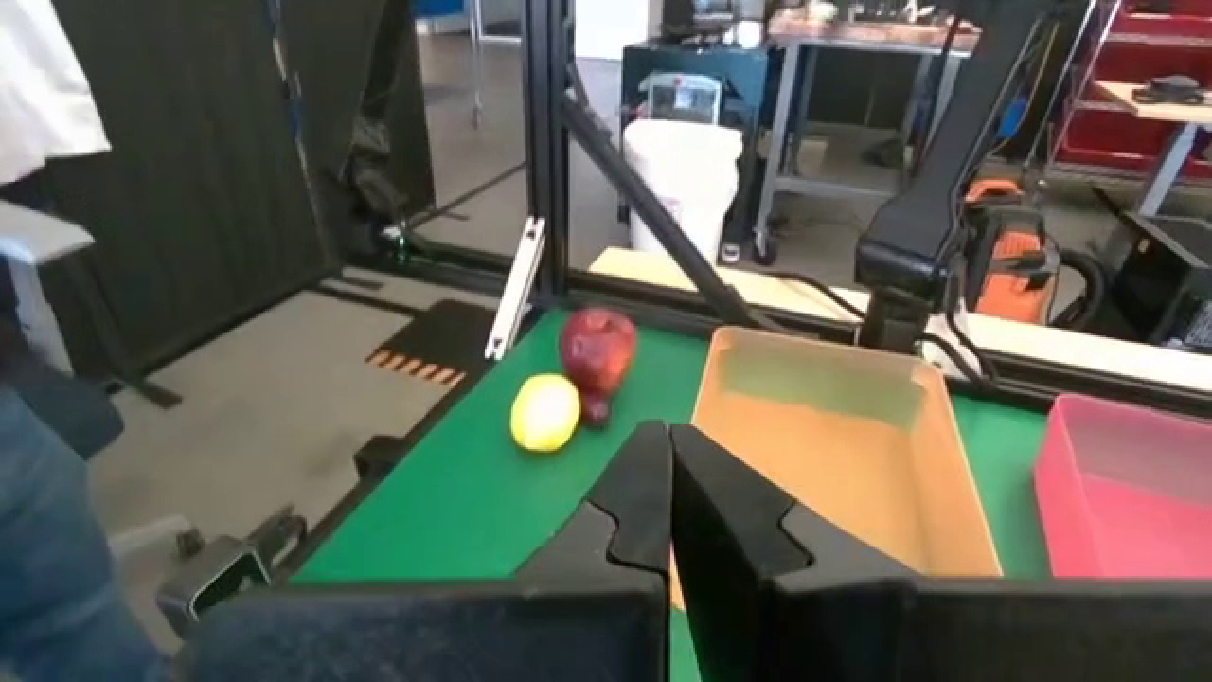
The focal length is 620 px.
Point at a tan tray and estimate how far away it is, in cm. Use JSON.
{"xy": [830, 415], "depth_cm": 54.5}
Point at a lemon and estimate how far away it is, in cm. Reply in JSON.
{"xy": [544, 413], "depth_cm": 47.5}
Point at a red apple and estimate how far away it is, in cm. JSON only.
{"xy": [599, 330], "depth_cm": 51.7}
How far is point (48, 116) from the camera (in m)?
1.581
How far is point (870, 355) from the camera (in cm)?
51.3
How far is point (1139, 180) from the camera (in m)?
3.458
